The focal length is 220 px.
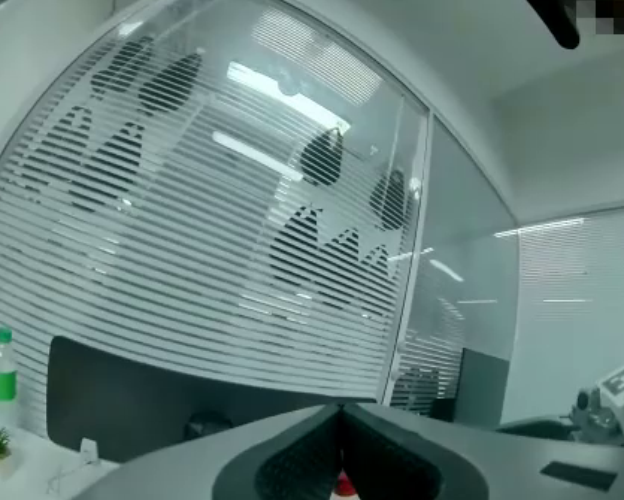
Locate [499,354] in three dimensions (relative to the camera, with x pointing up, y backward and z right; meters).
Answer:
(-0.605, -1.014, 1.162)

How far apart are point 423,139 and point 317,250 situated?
0.791 metres

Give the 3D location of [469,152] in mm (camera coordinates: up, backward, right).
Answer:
(621, -1148, 910)

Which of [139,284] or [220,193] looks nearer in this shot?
[139,284]

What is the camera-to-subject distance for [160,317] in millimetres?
425

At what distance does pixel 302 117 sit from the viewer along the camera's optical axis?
700mm

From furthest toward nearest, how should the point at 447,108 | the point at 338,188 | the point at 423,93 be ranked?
1. the point at 447,108
2. the point at 423,93
3. the point at 338,188

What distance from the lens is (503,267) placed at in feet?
3.859

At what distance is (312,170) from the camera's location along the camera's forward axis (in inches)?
27.03

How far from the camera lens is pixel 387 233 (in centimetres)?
76.6

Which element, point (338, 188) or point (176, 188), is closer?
point (176, 188)

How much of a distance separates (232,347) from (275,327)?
11.5 cm

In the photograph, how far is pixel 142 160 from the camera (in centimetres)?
47.5

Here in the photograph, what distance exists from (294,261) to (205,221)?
0.243m

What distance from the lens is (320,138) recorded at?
28.24 inches

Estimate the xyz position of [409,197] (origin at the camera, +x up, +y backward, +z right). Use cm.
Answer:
(21.8, -85.1, 38.0)

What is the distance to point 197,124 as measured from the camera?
55.1 cm

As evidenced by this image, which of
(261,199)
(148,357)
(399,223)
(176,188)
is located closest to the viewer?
(148,357)

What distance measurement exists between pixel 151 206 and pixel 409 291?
0.766 m

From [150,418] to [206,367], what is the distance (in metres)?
0.160

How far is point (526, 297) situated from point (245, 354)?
184.3 centimetres

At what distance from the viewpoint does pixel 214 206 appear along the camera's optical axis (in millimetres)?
537
